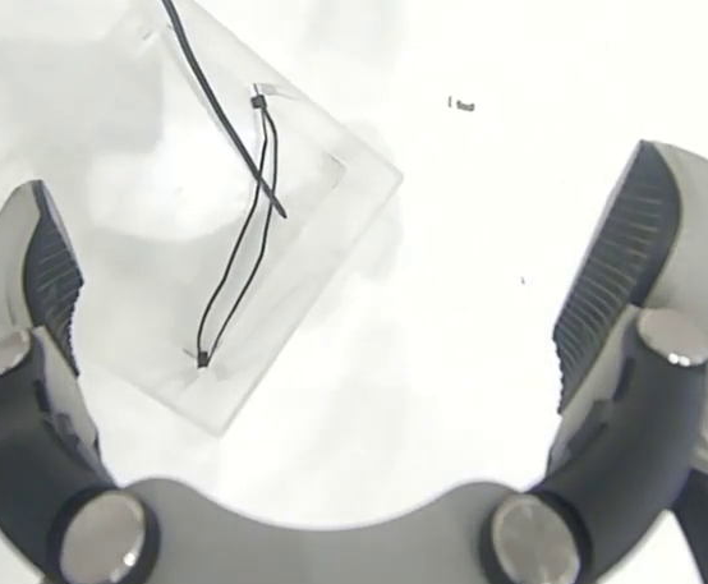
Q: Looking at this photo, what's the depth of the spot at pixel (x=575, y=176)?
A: 0.242 meters or so.
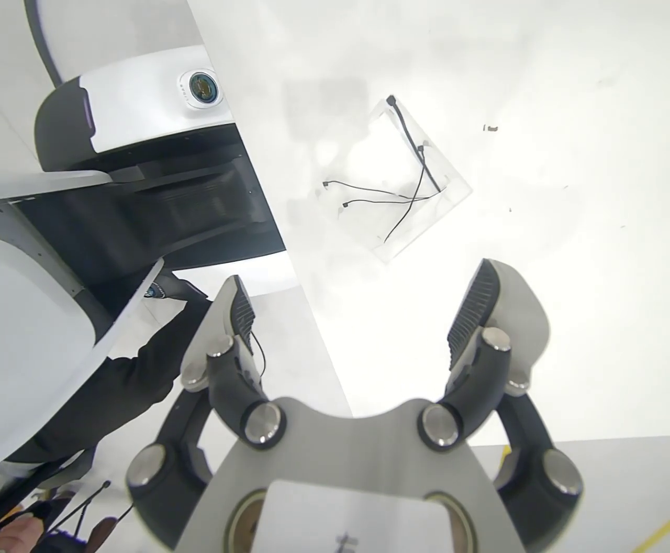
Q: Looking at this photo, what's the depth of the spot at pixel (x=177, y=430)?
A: 0.069 meters or so.
